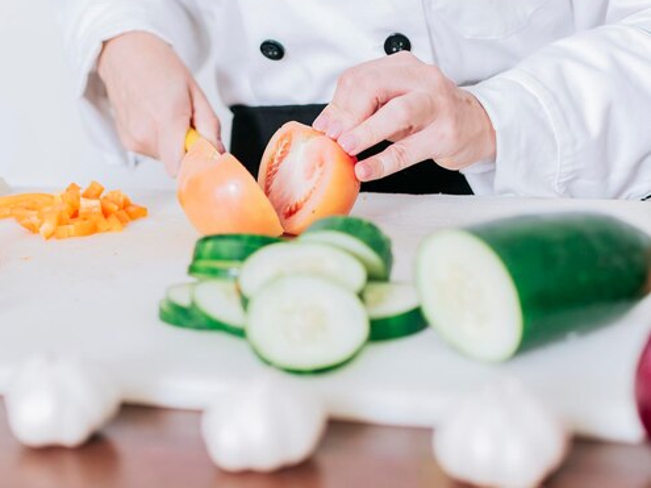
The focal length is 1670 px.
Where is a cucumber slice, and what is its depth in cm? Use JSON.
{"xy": [301, 266], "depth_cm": 86.5}
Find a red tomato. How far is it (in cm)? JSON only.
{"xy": [307, 176], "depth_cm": 106.2}
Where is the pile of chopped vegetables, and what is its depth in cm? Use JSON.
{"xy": [69, 211], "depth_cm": 110.9}
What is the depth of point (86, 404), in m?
0.800
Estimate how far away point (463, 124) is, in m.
1.072
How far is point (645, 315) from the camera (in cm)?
89.8
